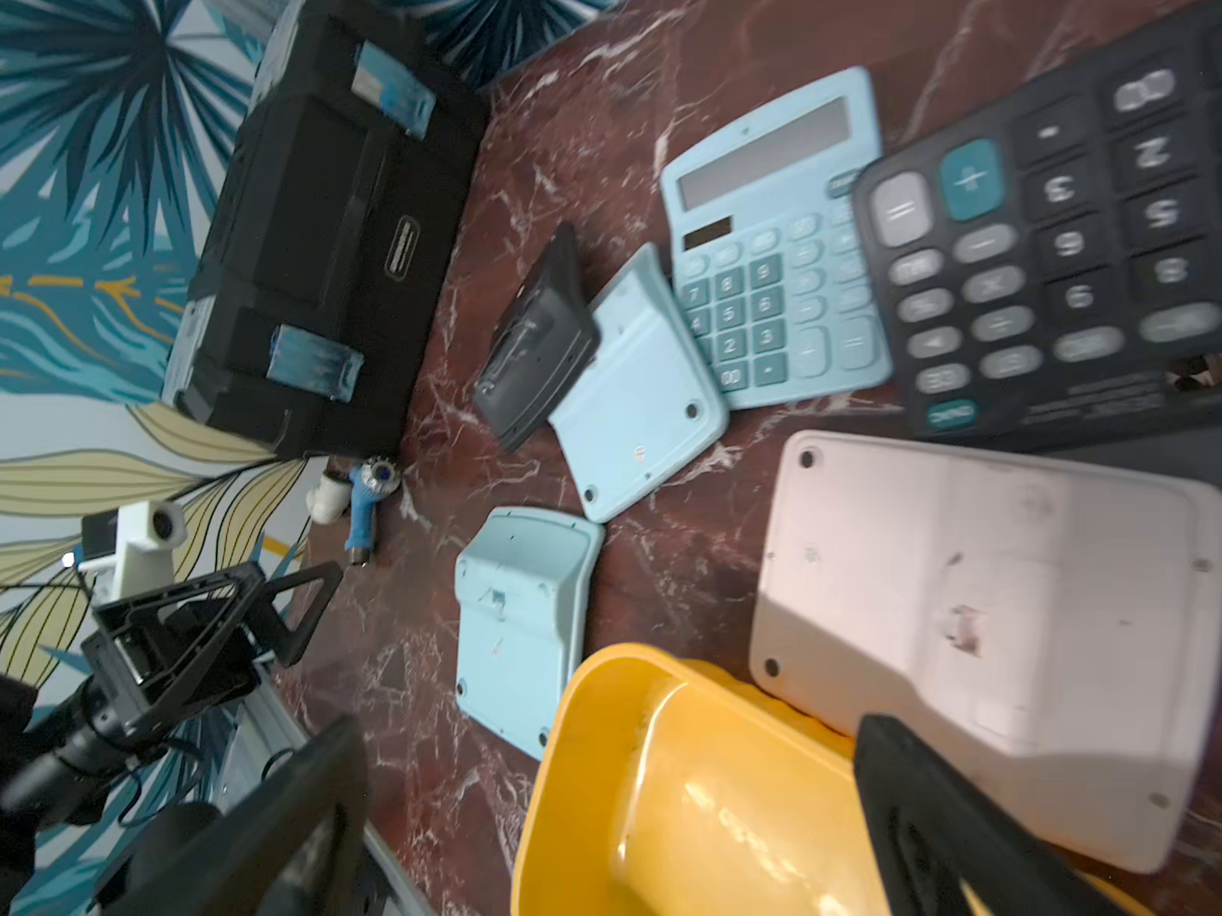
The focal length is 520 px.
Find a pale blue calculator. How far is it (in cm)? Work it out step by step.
Pixel: (776, 301)
Edges: (764, 105), (799, 399)
Span in the image = √((799 - 764)² + (399 - 105)²) = 296 px
True span ≈ 14.9 cm
Distance = focal length × true span / span in the image = 520 × 14.9 / 296 = 26.2 cm
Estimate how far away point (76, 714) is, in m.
0.314
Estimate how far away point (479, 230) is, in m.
0.541
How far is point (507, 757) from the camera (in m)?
0.360
